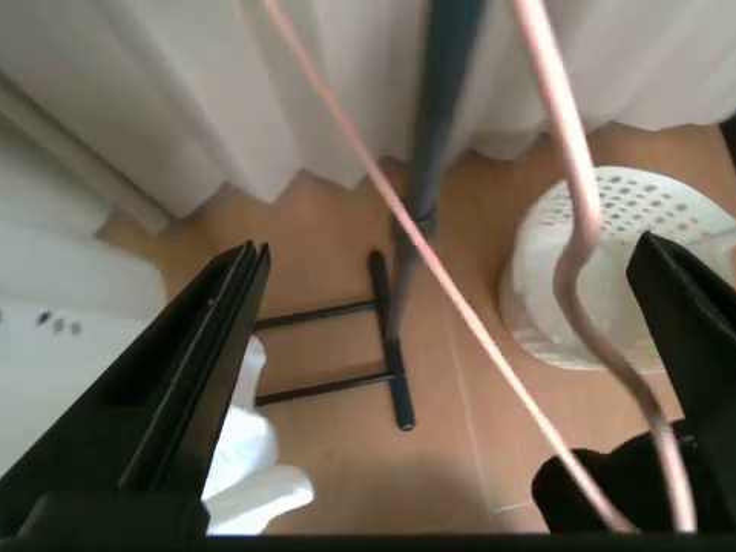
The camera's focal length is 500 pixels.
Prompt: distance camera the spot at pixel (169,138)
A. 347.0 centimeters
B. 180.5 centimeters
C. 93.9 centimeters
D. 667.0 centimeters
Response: C

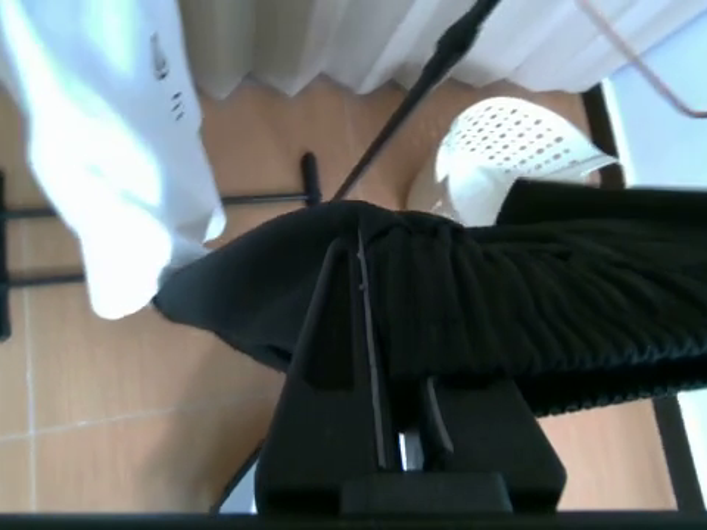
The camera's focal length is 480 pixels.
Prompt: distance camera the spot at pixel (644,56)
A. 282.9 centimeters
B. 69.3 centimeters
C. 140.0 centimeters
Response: C

